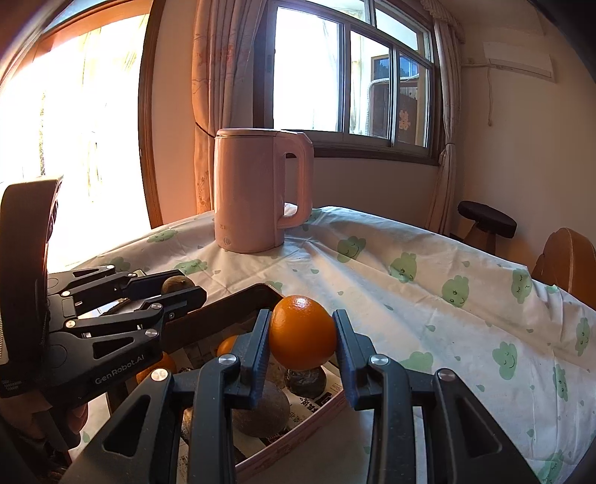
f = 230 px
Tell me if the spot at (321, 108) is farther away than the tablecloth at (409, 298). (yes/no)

Yes

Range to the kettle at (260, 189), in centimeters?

36.1

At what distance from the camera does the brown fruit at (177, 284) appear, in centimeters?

15.7

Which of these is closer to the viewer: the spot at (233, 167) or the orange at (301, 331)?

orange at (301, 331)

